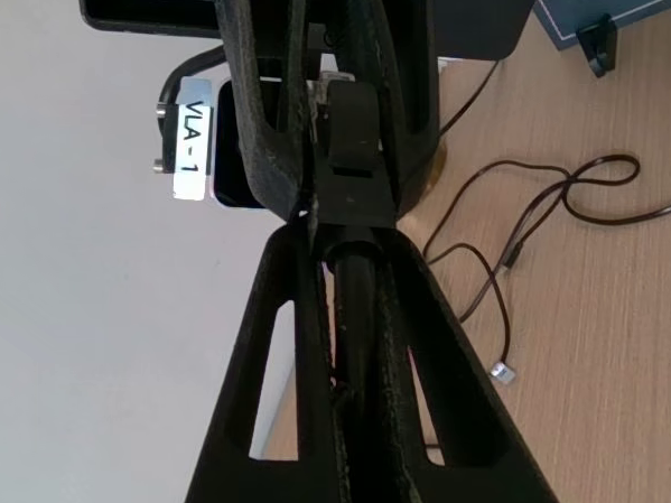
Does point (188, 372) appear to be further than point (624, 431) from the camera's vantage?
Yes

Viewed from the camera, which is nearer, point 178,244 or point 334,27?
point 334,27

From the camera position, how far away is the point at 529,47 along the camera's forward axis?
702 mm

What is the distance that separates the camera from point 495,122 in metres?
0.667

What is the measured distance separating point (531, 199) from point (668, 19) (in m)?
0.181

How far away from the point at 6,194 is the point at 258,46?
399mm

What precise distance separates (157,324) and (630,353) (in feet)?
1.070

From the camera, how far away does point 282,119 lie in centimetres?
12.9

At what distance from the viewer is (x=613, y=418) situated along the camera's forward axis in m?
0.424

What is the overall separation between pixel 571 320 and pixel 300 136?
0.395m

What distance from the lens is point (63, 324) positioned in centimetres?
48.7

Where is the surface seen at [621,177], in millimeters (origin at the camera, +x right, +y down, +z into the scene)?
(200, -52, 532)

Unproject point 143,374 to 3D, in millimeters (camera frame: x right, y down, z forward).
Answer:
(-142, 91, 527)

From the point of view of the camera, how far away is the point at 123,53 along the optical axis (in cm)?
58.0

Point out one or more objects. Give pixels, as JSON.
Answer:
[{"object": "ethernet cable", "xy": [356, 310]}]

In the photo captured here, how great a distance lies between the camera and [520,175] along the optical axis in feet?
1.976

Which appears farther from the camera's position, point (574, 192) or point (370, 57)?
point (574, 192)

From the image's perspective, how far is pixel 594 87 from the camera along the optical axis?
0.608 m
